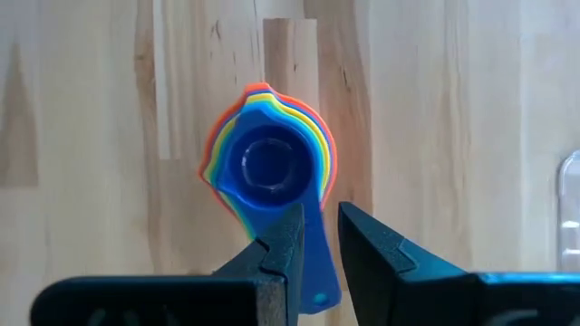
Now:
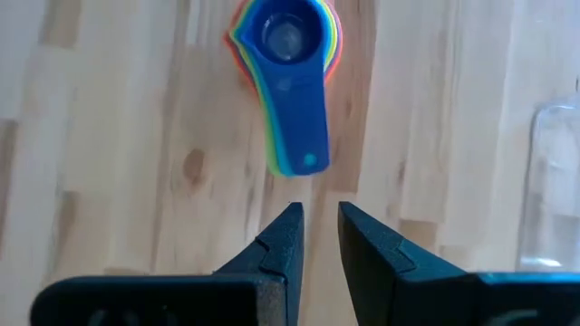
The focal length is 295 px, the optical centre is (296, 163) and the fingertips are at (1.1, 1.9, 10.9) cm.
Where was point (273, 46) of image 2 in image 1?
[257, 180]
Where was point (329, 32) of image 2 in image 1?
[321, 160]
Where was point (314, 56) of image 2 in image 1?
[306, 192]
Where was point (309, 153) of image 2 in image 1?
[318, 293]
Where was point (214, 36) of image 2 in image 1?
[191, 147]
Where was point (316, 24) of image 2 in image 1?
[305, 157]
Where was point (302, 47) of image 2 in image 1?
[291, 177]
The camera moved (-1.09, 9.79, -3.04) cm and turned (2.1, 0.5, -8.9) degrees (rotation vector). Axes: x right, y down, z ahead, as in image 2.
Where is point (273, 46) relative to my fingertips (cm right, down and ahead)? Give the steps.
Same point in image 1: (257, 180)
Lens distortion: small
Corrected for the turn = (257, 180) rotated by (-2.1, -0.5, 8.9) degrees = (251, 184)
Parallax in y = 184 - 46 = 138 px
Pixels from centre = 184 - 163 = 21 px
Depth = (focal length × move down - pixels from centre × move ahead) / parallax = (295 × 9.79 - 21 × (-3.04)) / 138 = (2888.05 - (-63.84)) / 138 = 2951.89 / 138 = 21.4 cm
Right of the camera = (x - centre x) × depth / focal length = (273 - 296) × 21.4 / 295 = -1.7 cm
Down from the camera = (y - centre y) × depth / focal length = (46 - 163) × 21.4 / 295 = -8.5 cm
Offset = (right, down, depth) - fingertips = (-1.7, -8.5, 21.4) - (1.1, 1.9, 10.9) = (-2.8, -10.4, 10.5) cm
Between the fingers? no
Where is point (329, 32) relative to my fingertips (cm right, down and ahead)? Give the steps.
Same point in image 1: (321, 160)
Lens distortion: small
Corrected for the turn = (321, 160) rotated by (-2.1, -0.5, 8.9) degrees = (318, 174)
Parallax in y = 174 - 32 = 142 px
Pixels from centre = 174 - 163 = 11 px
Depth = (focal length × move down - pixels from centre × move ahead) / parallax = (295 × 9.79 - 11 × (-3.04)) / 142 = (2888.05 - (-33.44)) / 142 = 2921.49 / 142 = 20.6 cm
Right of the camera ≈ 2.3 cm
Down from the camera ≈ -9.3 cm
Offset = (right, down, depth) - fingertips = (2.3, -9.3, 20.6) - (1.1, 1.9, 10.9) = (1.2, -11.2, 9.7) cm
Between the fingers? no
